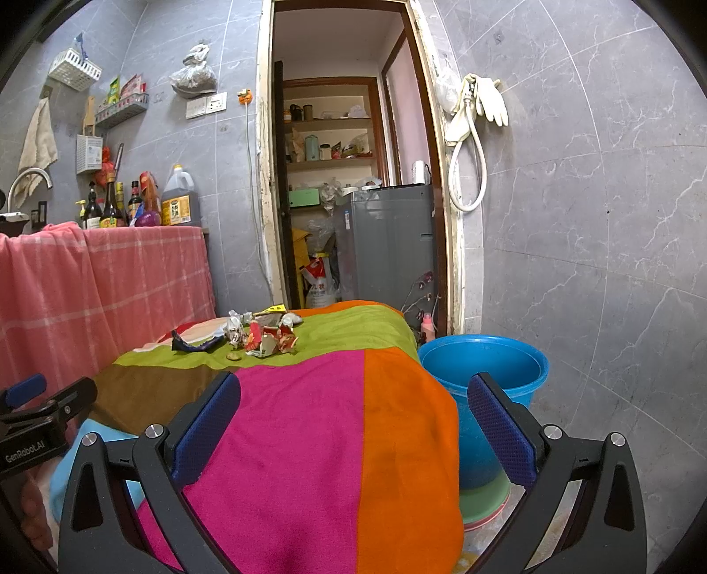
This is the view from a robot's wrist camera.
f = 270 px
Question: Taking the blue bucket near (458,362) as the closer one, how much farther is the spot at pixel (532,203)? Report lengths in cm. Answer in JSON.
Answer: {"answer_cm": 10.4}

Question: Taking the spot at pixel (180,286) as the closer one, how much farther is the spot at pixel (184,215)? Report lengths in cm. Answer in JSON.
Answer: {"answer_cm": 14.7}

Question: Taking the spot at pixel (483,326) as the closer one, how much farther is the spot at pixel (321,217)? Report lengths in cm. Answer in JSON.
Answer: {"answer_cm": 93.2}

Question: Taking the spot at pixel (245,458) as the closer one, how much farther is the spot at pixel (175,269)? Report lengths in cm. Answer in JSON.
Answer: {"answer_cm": 41.0}

